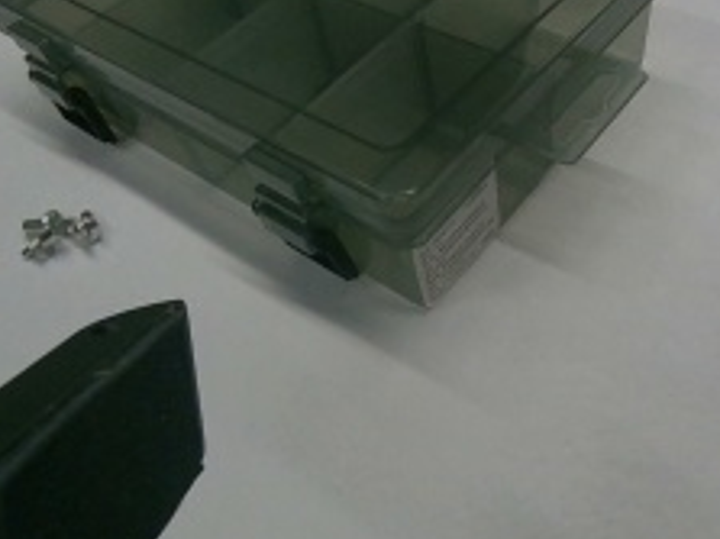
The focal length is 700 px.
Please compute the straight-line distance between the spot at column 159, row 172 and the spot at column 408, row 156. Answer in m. Close to 0.122 m.
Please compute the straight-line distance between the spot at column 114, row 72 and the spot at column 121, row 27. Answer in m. Close to 0.018 m.
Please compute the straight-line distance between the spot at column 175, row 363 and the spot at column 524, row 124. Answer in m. Close to 0.123 m.
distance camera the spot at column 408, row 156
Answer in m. 0.170 m from the camera.
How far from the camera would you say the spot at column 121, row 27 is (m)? Its depth is about 0.232 m.
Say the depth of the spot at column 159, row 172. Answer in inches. 10.3 in, roughly.
